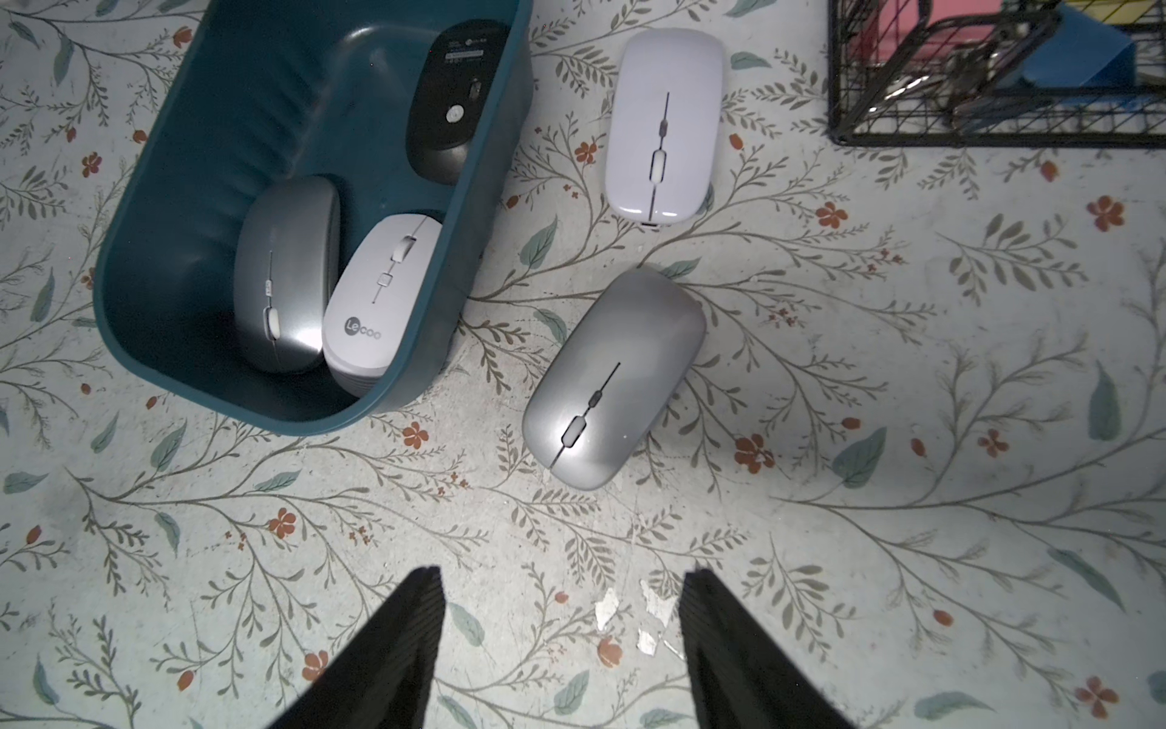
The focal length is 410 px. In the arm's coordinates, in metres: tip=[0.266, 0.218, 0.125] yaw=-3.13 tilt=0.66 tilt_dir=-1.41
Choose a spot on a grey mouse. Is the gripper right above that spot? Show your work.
Grey mouse: pixel (625, 358)
Where the gripper would land: (596, 509)
Offset right in the picture ≈ 0.016 m
Offset up in the picture ≈ 0.070 m
Picture right, in the arm's axes = (cos(yaw), sin(yaw)) = (cos(-3.13), sin(-3.13)) = (-1.000, -0.012)
Picture up, in the arm's axes = (-sin(yaw), cos(yaw)) = (0.012, -1.000)
Move = offset right × picture right + offset up × picture up = 0.016 × (-1.000, -0.012) + 0.070 × (0.012, -1.000) = (-0.015, -0.070) m
New position = tip + move = (0.266, 0.218) + (-0.015, -0.070) = (0.251, 0.148) m
Length of the move = √((-0.015)² + (-0.070)²) = 0.072 m
Lined up (within 0.02 m)? 0.072 ≥ 0.02, so no
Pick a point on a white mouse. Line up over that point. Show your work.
White mouse: pixel (665, 107)
Where the gripper would land: (596, 509)
Offset right in the picture ≈ 0.039 m
Offset up in the picture ≈ 0.194 m
Picture right, in the arm's axes = (cos(yaw), sin(yaw)) = (cos(-3.13), sin(-3.13)) = (-1.000, -0.012)
Picture up, in the arm's axes = (-sin(yaw), cos(yaw)) = (0.012, -1.000)
Move = offset right × picture right + offset up × picture up = 0.039 × (-1.000, -0.012) + 0.194 × (0.012, -1.000) = (-0.037, -0.194) m
New position = tip + move = (0.266, 0.218) + (-0.037, -0.194) = (0.229, 0.024) m
Length of the move = √((-0.037)² + (-0.194)²) = 0.197 m
Lined up before moving (within 0.02 m)? 0.197 ≥ 0.02, so no
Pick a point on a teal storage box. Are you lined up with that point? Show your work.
Teal storage box: pixel (289, 99)
Where the gripper would land: (596, 509)
Offset right in the picture ≈ -0.182 m
Offset up in the picture ≈ 0.221 m
Picture right, in the arm's axes = (cos(yaw), sin(yaw)) = (cos(-3.13), sin(-3.13)) = (-1.000, -0.012)
Picture up, in the arm's axes = (-sin(yaw), cos(yaw)) = (0.012, -1.000)
Move = offset right × picture right + offset up × picture up = -0.182 × (-1.000, -0.012) + 0.221 × (0.012, -1.000) = (0.185, -0.219) m
New position = tip + move = (0.266, 0.218) + (0.185, -0.219) = (0.451, -0.001) m
Length of the move = √(0.185² + (-0.219)²) = 0.287 m
Lined up (within 0.02 m)? 0.287 ≥ 0.02, so no
